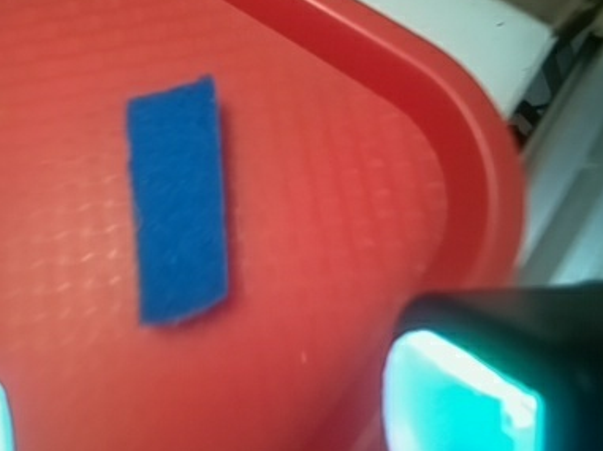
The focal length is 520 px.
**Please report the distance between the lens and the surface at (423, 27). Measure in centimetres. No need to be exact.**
about 19 cm

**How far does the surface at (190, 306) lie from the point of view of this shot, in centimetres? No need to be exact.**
about 14 cm

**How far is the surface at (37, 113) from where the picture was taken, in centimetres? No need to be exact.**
about 17 cm

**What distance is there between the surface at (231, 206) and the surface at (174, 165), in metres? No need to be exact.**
about 0.03 m

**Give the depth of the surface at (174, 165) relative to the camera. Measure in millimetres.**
about 148 mm

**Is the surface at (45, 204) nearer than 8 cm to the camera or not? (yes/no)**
no

